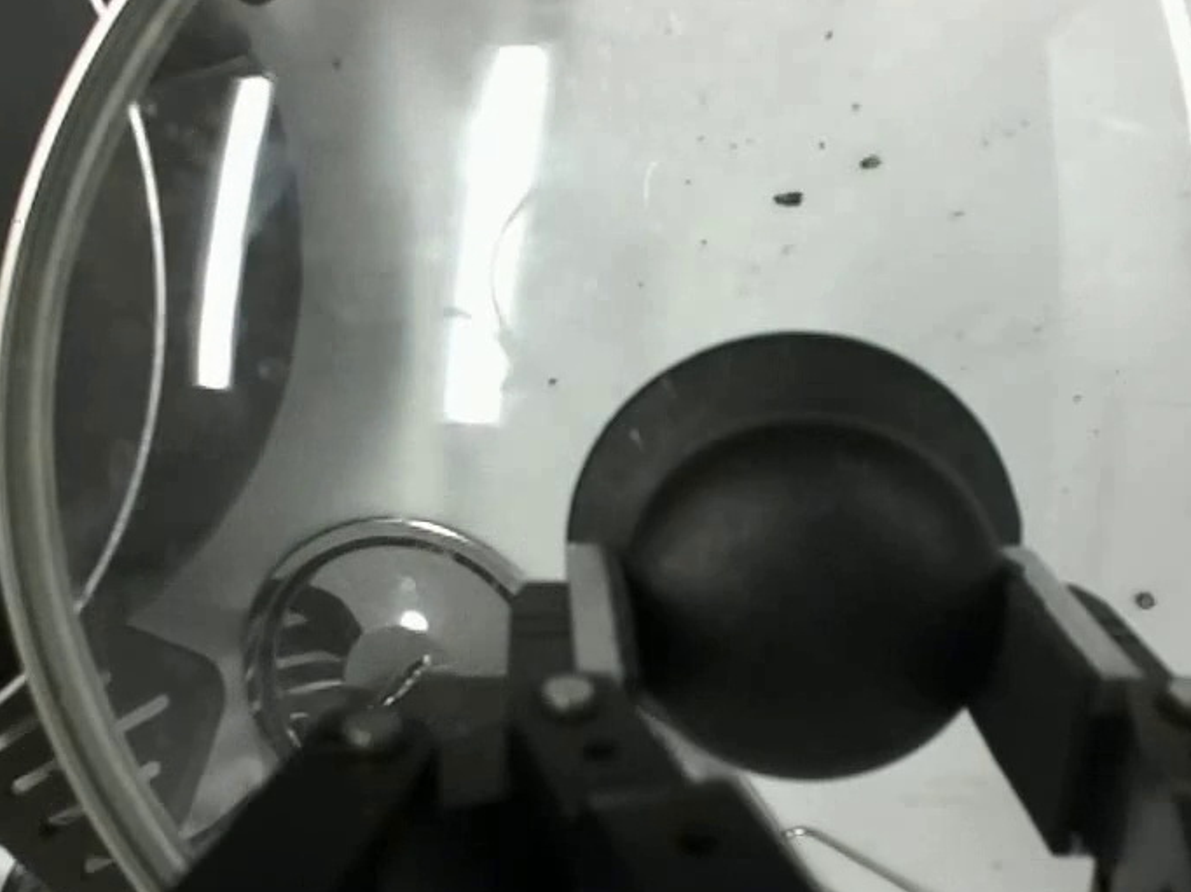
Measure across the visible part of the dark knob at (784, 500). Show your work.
Physical span: about 5.8 cm
Edges: (709, 350), (911, 752)
Span in pixels = sqrt((911 - 709)^2 + (752 - 350)^2) = 450 px
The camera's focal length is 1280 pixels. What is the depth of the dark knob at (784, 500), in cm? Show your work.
Distance from the camera = focal length * physical span / span in pixels = 1280 * 5.8 / 450 = 16.5 cm
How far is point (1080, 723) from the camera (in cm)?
13.5
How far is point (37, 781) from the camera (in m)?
0.362
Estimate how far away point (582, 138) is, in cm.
34.7
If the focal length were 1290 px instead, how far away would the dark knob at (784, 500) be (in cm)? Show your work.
Distance from the camera = focal length * physical span / span in pixels = 1290 * 5.8 / 450 = 16.6 cm
